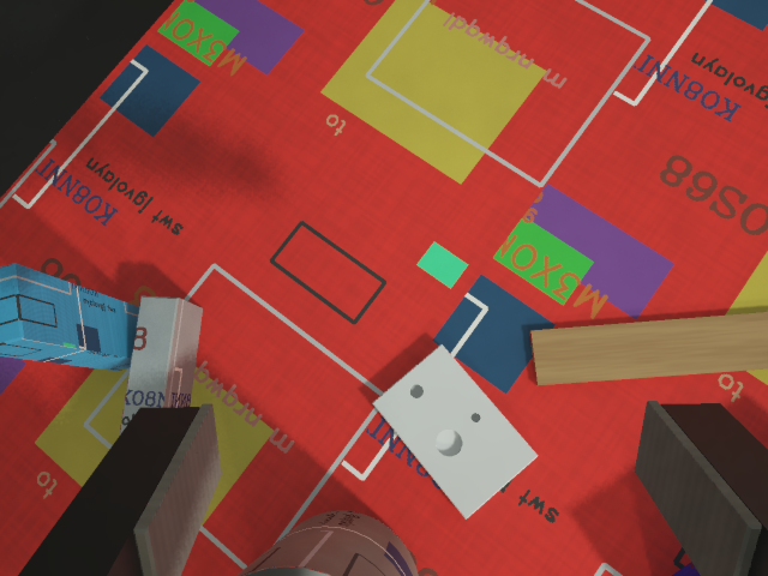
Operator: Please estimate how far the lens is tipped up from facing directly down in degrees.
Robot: Roughly 13°
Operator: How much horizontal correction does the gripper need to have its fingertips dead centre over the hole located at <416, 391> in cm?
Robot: Roughly 1.7 cm
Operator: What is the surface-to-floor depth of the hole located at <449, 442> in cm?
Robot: Roughly 0.4 cm
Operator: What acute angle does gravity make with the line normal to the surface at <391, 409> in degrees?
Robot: Roughly 0°
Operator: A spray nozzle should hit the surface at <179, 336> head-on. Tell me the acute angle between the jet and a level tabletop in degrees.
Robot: Roughly 1°
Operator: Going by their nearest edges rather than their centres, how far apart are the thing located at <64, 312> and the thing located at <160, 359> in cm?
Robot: Roughly 0.5 cm
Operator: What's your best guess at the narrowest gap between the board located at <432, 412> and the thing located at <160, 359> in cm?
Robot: Roughly 9.4 cm
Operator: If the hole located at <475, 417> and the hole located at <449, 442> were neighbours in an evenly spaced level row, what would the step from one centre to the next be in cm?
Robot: Roughly 1.7 cm
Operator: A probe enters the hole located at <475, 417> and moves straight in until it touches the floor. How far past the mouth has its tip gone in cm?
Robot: Roughly 0.4 cm
